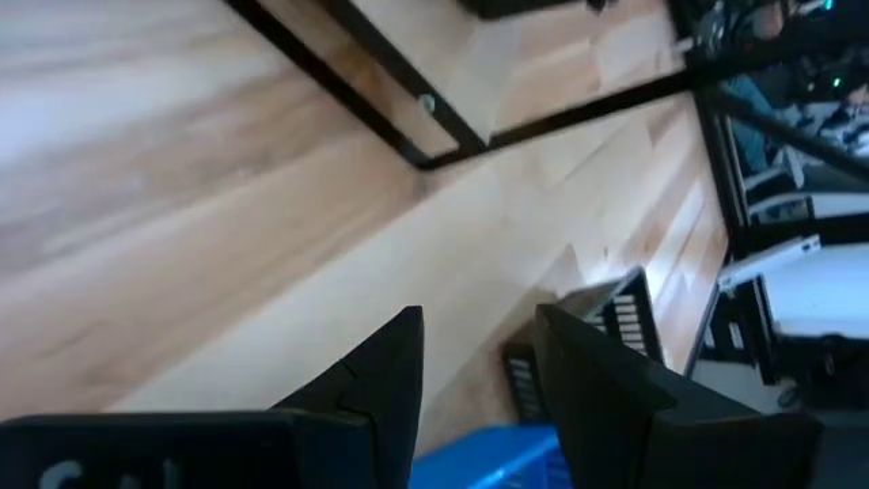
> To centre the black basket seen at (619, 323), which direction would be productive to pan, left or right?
right
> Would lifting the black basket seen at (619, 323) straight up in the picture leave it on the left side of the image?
no
